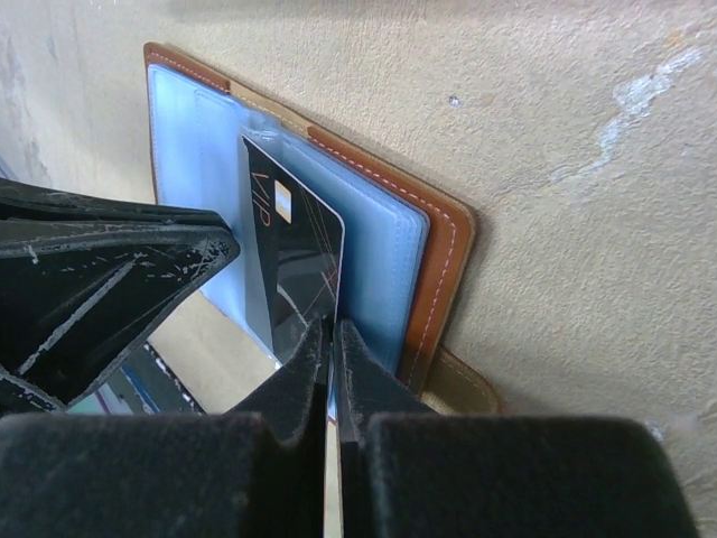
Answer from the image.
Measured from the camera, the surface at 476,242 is 5 in away.
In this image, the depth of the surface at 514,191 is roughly 4 in.
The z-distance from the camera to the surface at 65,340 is 6 in.
